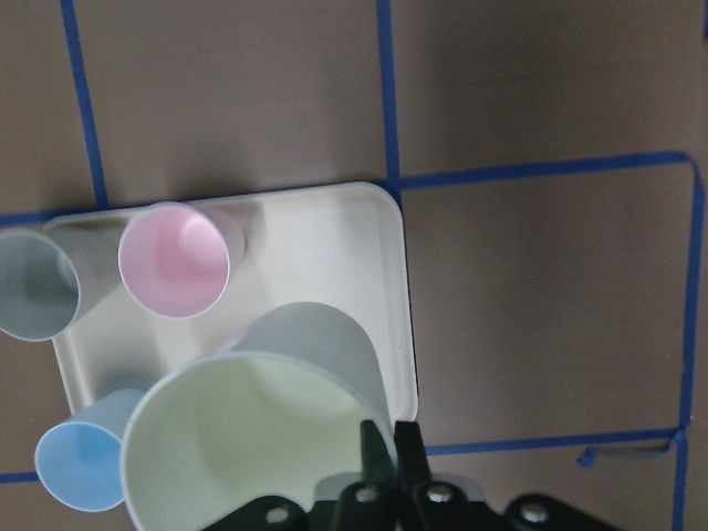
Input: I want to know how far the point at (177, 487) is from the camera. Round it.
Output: Roughly 17 centimeters.
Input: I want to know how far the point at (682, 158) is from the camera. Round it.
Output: Roughly 40 centimeters.
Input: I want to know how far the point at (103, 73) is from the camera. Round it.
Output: Roughly 40 centimeters.
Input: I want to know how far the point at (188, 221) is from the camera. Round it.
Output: Roughly 41 centimeters.
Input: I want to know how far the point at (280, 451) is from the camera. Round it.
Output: Roughly 21 centimeters.
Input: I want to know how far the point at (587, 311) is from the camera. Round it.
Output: Roughly 43 centimeters.
